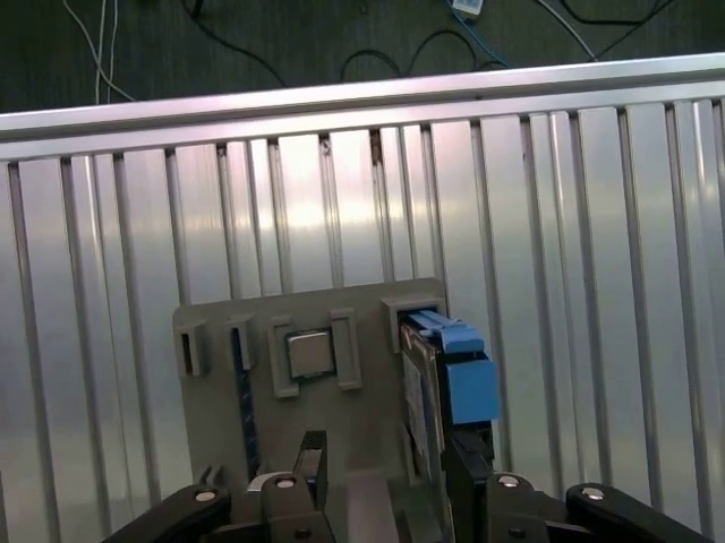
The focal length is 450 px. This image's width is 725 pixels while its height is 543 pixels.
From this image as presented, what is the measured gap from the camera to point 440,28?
1.199m

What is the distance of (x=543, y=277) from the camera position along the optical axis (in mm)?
360

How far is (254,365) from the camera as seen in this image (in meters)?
0.331

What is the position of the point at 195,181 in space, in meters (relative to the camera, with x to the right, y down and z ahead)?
(-0.128, -0.074, 0.348)

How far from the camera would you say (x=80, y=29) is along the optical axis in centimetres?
117.2

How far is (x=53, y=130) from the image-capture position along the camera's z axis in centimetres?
34.4

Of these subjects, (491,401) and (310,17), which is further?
(310,17)

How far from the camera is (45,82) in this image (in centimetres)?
117.3

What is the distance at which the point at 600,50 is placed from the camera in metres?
1.222

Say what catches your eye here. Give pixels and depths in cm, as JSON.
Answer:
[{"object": "grey holder", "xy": [210, 406], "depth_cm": 34.2}]

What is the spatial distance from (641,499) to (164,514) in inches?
15.69

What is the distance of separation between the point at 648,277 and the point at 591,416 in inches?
4.78

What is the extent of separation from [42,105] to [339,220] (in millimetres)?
1231

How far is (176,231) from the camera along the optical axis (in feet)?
1.150

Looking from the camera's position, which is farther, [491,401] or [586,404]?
[586,404]

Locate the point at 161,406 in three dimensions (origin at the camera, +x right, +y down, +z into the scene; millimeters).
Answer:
(-154, 101, 348)

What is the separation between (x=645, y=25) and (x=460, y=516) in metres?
1.540

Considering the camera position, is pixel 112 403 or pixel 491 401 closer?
pixel 491 401
